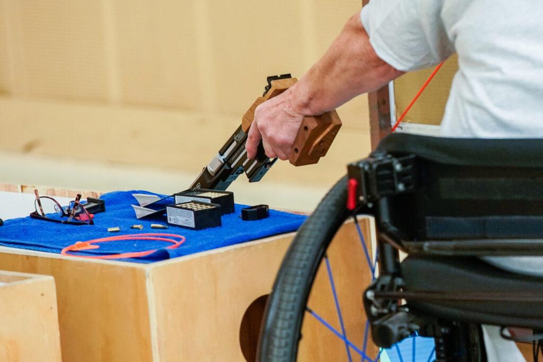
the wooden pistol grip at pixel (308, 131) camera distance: 1.7 meters
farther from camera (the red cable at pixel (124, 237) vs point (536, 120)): the red cable at pixel (124, 237)
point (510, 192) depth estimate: 1.3 meters
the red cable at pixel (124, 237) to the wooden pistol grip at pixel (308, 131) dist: 0.4 meters
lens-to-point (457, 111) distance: 1.4 meters
